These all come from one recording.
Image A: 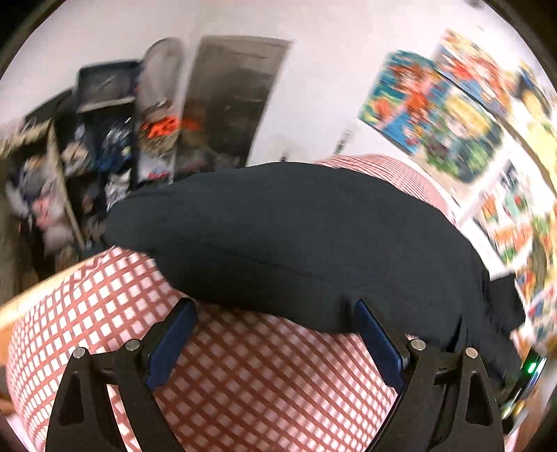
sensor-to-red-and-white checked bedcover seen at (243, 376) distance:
10 cm.
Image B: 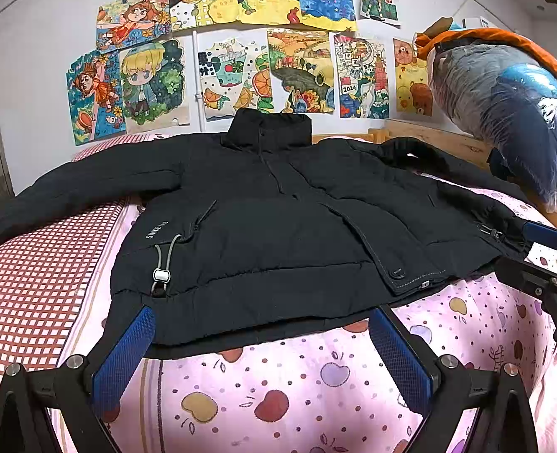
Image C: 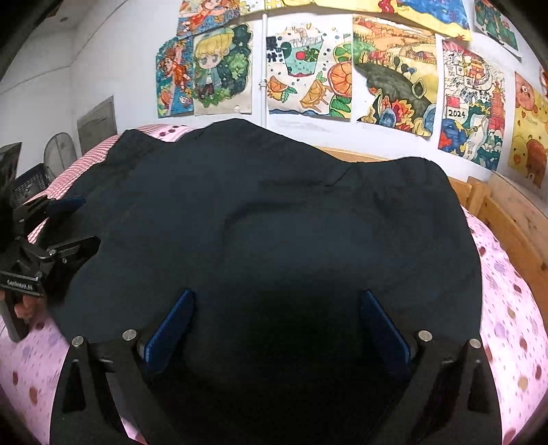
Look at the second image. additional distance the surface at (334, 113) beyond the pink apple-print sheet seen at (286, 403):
86 cm.
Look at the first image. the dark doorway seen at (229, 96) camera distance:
104 cm.
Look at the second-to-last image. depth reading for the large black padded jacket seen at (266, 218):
21 cm.
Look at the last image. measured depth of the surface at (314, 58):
45 cm.
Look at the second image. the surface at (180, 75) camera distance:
77 cm.
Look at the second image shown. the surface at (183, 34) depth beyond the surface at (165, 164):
26 cm.
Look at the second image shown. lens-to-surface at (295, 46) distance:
81 cm.
